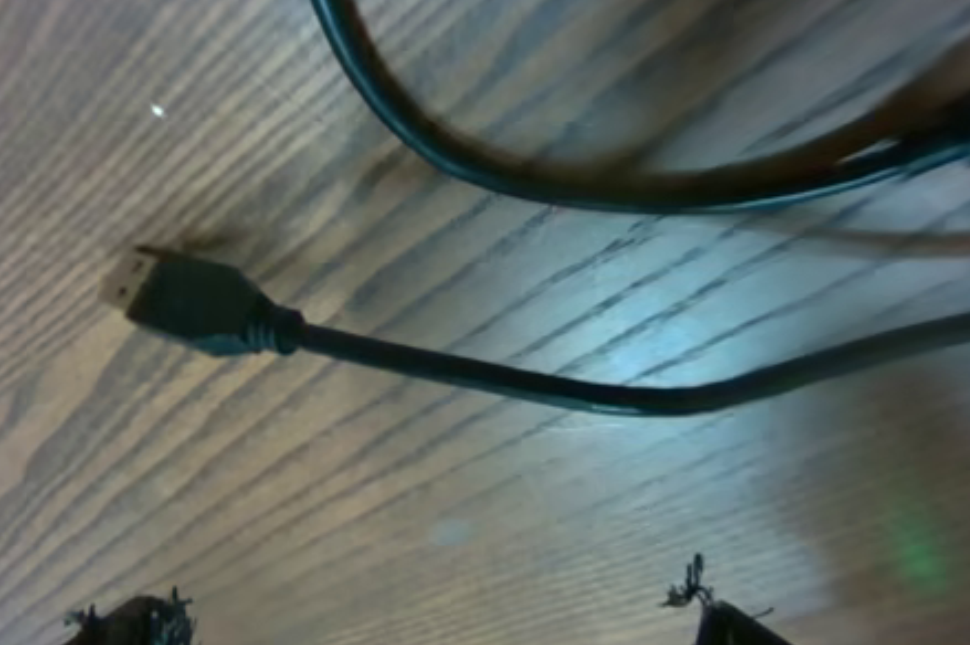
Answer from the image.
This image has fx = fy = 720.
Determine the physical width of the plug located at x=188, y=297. The width of the plug located at x=188, y=297 is 1.6 cm.
